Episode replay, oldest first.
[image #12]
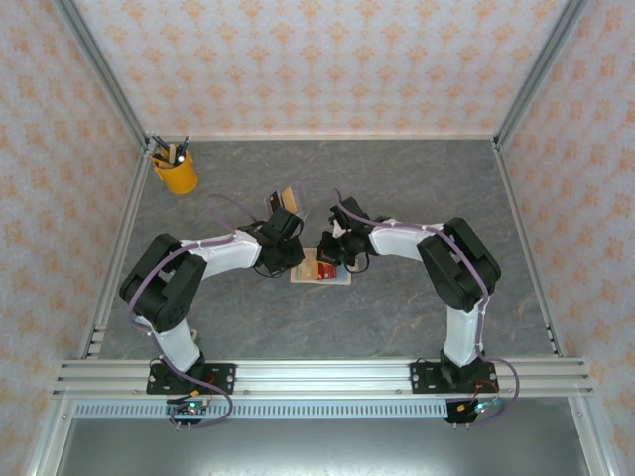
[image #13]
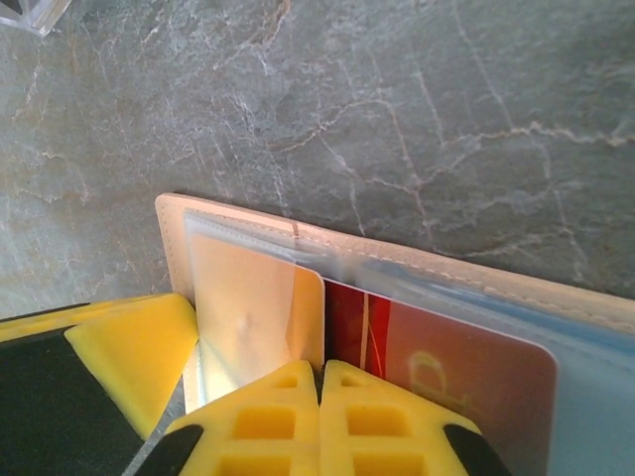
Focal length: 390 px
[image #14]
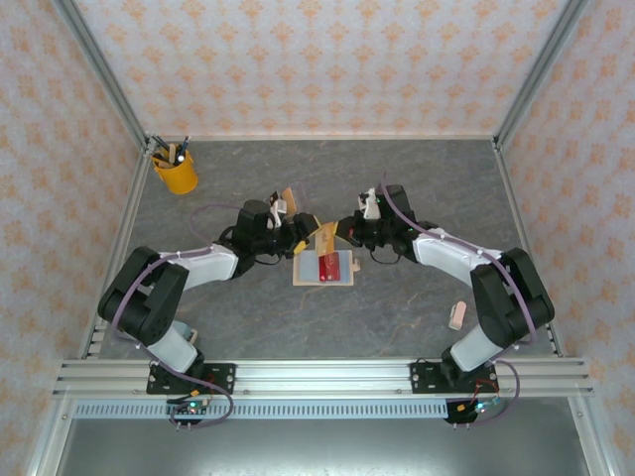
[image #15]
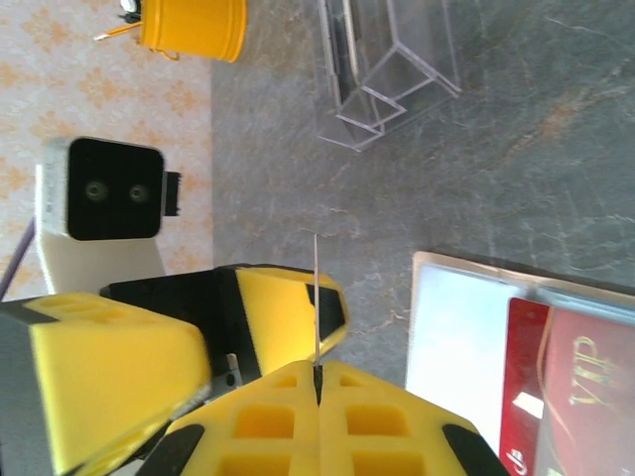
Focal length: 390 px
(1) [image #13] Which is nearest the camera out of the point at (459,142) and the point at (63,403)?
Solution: the point at (459,142)
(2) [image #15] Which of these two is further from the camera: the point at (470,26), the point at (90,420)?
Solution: the point at (470,26)
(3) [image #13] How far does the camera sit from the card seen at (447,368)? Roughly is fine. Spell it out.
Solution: seventy-seven millimetres
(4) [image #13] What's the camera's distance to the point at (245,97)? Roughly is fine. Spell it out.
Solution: ninety-two millimetres
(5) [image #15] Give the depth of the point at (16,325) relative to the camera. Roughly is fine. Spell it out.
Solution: ninety-five millimetres
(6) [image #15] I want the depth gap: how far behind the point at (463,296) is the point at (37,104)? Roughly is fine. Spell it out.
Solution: three hundred forty-two millimetres
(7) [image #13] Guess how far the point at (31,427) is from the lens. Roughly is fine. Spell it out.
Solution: eighty-six millimetres
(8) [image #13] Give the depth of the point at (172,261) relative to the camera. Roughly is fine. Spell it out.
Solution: one hundred thirty millimetres
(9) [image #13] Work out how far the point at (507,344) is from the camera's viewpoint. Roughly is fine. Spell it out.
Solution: sixty-nine millimetres
